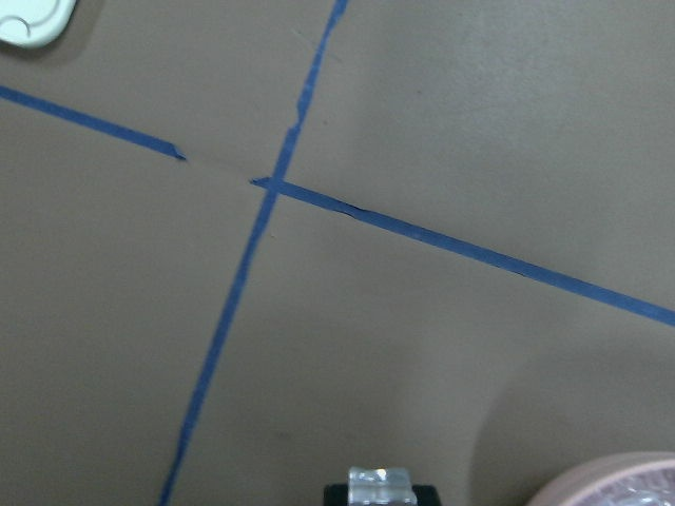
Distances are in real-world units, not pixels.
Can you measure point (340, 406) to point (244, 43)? 0.287 m
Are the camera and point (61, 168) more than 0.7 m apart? no
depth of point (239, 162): 0.376 m
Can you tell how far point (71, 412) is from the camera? 0.373 m
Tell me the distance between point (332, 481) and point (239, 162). 0.245 m
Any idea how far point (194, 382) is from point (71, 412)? 0.101 m
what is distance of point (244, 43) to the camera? 0.383 m
